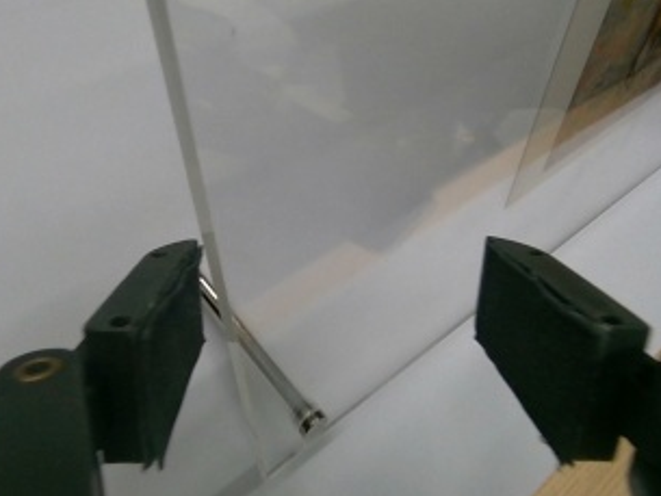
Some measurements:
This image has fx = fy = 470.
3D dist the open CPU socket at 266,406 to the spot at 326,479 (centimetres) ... no open CPU socket in view
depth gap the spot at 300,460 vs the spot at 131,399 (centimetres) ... 6
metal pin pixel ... 267,369
